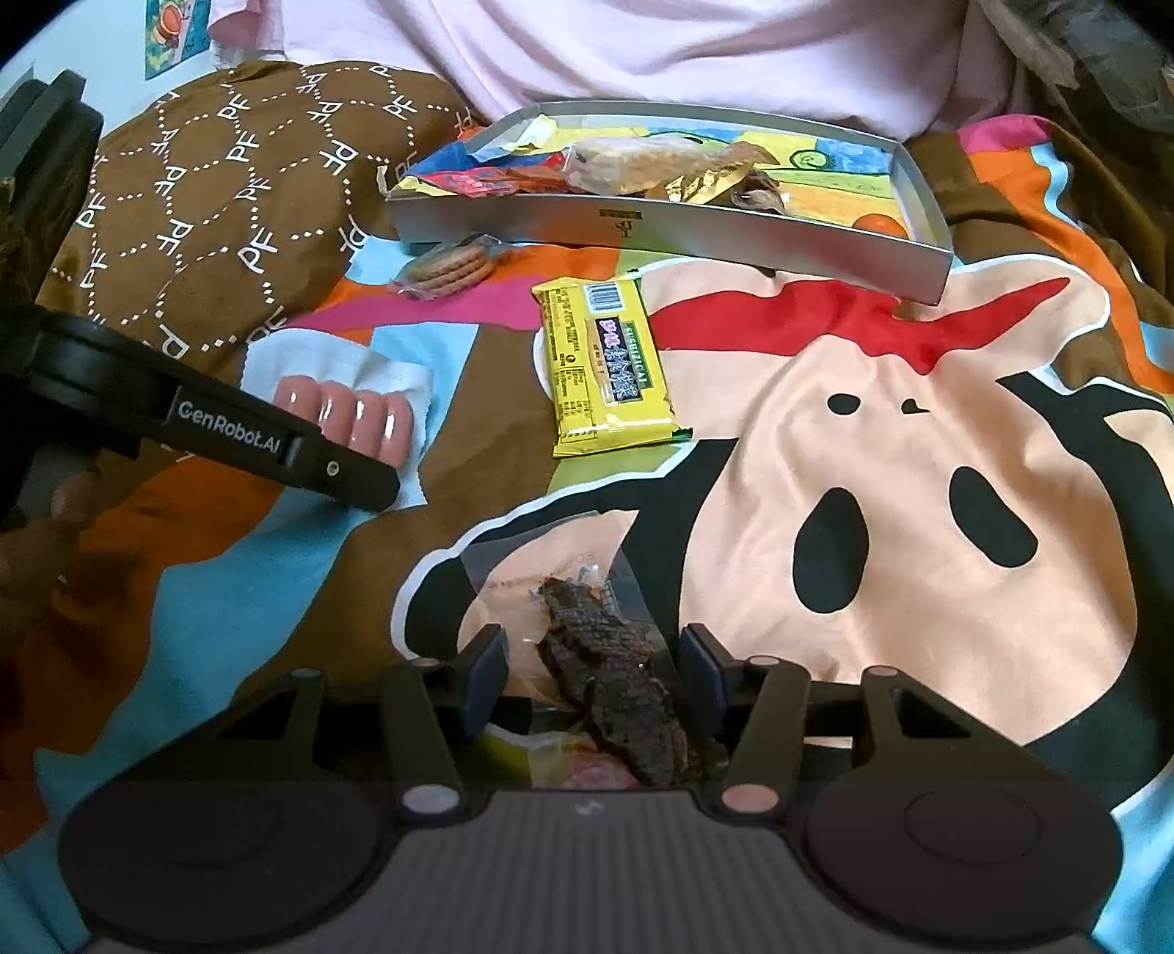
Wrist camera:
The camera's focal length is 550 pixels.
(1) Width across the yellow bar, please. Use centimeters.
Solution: 5.1
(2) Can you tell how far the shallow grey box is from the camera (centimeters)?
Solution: 26.8
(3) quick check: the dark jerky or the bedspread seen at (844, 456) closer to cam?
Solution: dark jerky
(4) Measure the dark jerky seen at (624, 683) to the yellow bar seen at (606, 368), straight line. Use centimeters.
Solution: 15.5
